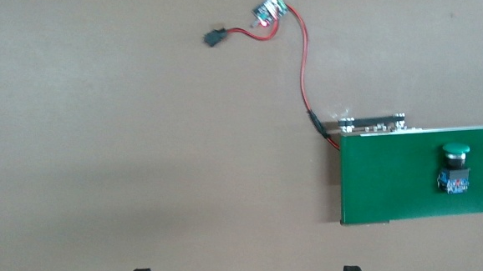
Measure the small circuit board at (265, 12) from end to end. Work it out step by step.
Actual span ≈ 5.6 cm
Edges: (255, 20), (282, 0)
Apparent span = √((282 − 255)² + (20 − 0)²) = 34 px
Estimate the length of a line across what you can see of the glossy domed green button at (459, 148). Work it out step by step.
Actual span ≈ 4.4 cm
Edges: (443, 148), (470, 148)
Apparent span = 470 − 443 = 27 px
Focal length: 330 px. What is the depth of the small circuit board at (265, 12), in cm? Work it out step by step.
Depth = focal length × actual span / apparent span = 330 × 5.6 / 34 = 54.4 cm
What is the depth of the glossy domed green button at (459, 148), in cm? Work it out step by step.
Depth = focal length × actual span / apparent span = 330 × 4.4 / 27 = 53.8 cm
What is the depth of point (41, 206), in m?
0.573
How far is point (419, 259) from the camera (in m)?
0.639
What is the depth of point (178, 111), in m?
0.563
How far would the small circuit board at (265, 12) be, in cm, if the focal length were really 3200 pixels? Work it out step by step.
Depth = focal length × actual span / apparent span = 3200 × 5.6 / 34 = 527.1 cm
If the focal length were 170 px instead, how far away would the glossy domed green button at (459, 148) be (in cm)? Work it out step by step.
Depth = focal length × actual span / apparent span = 170 × 4.4 / 27 = 27.7 cm
